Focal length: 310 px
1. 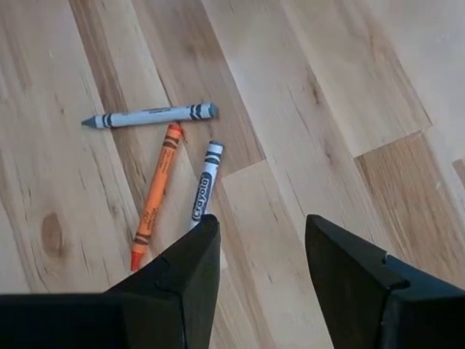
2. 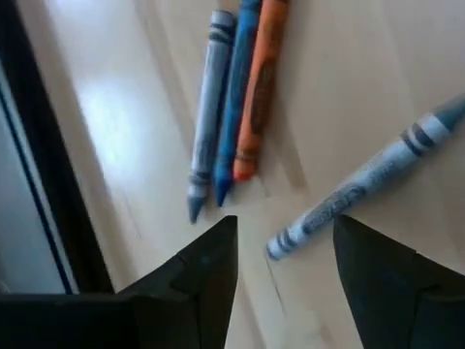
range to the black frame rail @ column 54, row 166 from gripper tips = 6.2 inches
